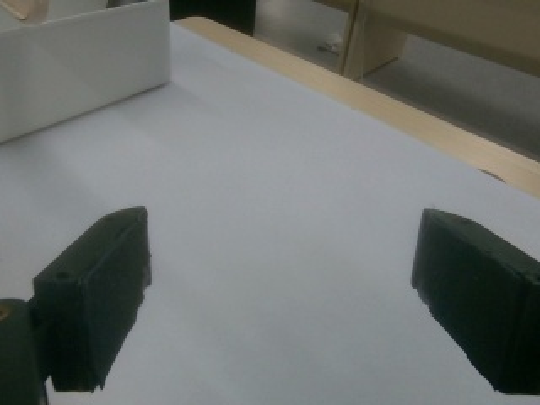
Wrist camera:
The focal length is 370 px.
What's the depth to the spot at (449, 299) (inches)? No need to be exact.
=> Maybe 3 in.
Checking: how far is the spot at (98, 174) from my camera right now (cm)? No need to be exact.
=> Roughly 30 cm from the viewpoint.
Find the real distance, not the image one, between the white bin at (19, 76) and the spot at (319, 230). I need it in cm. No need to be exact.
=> Roughly 28 cm in a straight line.
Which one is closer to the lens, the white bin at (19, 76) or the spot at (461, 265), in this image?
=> It looks like the spot at (461, 265) is nearer.
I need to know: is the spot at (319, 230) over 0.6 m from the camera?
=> nope
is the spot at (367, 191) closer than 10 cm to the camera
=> nope
